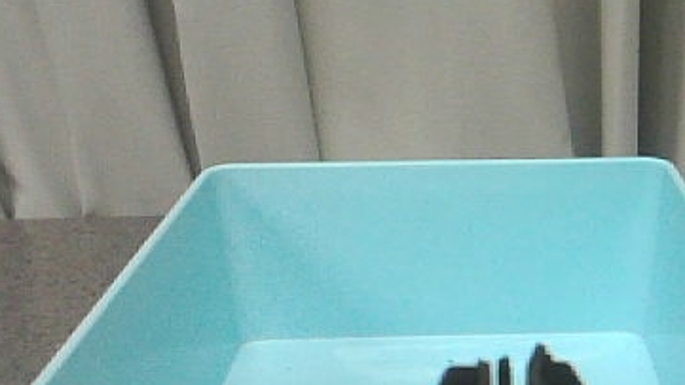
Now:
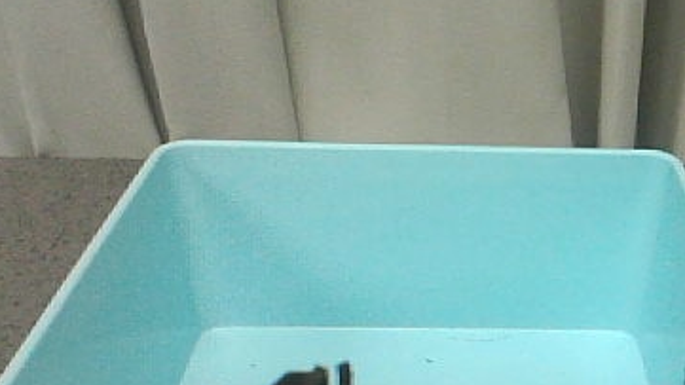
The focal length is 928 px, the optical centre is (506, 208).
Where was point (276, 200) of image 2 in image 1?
[308, 216]
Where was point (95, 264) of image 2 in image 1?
[153, 254]
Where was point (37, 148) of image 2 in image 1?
[84, 209]
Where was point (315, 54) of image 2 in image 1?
[339, 110]
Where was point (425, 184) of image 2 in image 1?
[443, 197]
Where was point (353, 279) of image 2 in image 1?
[379, 291]
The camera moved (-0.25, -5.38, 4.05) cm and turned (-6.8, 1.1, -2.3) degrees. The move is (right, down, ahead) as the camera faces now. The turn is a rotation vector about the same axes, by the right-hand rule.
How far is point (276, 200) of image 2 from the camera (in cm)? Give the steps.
In image 1: (308, 216)
Lens distortion: small
Without the rotation = (308, 216) rotated by (6.8, -1.1, 2.3) degrees = (290, 97)
Parallax in y = 97 − 200 = -103 px
Pixels from centre = 97 − 208 = -111 px
Depth = (focal length × move down − pixels from centre × move ahead) / parallax = (928 × (-5.38) − (-111) × 4.05) / (-103) = (-4992.64 − (-449.55)) / (-103) = -4543.09 / (-103) = 44.1 cm
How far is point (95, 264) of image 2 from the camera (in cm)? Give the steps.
In image 1: (153, 254)
Lens distortion: small
Without the rotation = (153, 254) rotated by (6.8, -1.1, 2.3) degrees = (132, 129)
Parallax in y = 129 − 264 = -135 px
Pixels from centre = 129 − 208 = -79 px
Depth = (focal length × move down − pixels from centre × move ahead) / parallax = (928 × (-5.38) − (-79) × 4.05) / (-135) = (-4992.64 − (-319.95)) / (-135) = -4672.69 / (-135) = 34.6 cm
